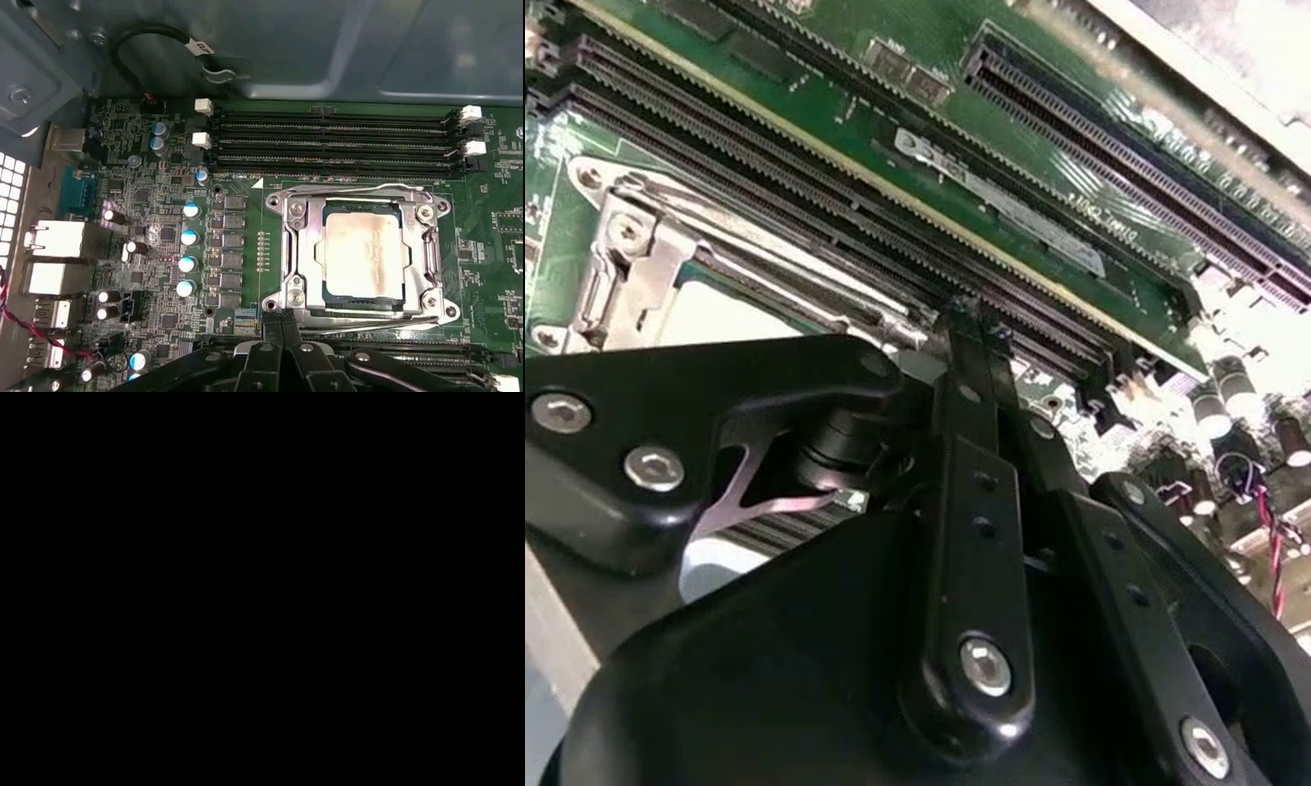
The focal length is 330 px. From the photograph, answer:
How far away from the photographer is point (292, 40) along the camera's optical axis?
152 millimetres

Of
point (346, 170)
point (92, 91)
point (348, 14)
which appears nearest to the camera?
point (348, 14)

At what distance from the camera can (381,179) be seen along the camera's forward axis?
183 millimetres

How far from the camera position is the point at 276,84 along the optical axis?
189 millimetres

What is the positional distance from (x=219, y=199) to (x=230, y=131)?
0.040 m

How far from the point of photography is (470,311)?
0.168m

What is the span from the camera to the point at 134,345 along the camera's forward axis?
0.547 feet

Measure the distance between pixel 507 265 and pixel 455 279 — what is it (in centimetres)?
3.0

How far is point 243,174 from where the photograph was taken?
18.6cm

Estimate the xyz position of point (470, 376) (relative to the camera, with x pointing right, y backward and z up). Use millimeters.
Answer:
(103, -157, -86)

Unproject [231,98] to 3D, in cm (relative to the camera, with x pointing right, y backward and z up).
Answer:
(-1.7, -19.7, 6.2)

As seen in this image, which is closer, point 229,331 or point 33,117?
point 33,117

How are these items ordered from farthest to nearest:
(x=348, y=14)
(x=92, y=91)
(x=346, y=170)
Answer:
(x=346, y=170), (x=92, y=91), (x=348, y=14)

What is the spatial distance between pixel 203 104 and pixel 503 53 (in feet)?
0.486

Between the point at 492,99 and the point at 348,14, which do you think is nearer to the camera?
the point at 348,14

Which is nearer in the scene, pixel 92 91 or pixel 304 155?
pixel 92 91

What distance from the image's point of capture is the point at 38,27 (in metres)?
0.116

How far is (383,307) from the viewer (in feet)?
0.544

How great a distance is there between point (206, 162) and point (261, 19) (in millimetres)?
73

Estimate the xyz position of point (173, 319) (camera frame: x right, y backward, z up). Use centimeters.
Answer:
(-4.5, -16.9, -6.2)

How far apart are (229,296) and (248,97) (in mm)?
116

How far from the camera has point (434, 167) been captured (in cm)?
18.1

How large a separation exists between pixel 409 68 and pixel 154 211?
15.5 centimetres
